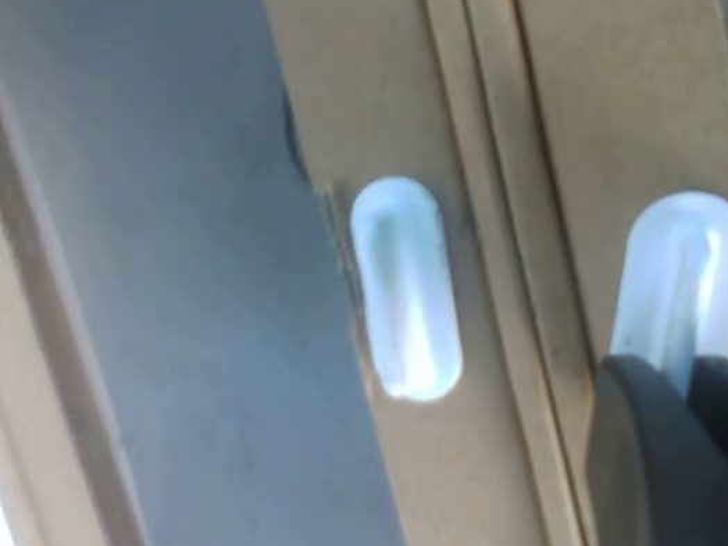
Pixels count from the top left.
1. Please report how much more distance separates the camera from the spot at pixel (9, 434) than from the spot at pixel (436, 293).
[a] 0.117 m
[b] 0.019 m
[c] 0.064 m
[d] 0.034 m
[c] 0.064 m
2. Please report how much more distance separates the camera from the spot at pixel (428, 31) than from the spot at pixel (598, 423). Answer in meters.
0.027 m
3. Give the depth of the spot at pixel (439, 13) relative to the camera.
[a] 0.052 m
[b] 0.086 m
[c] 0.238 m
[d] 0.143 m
[d] 0.143 m
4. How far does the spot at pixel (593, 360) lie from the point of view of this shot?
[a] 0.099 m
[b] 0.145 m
[b] 0.145 m
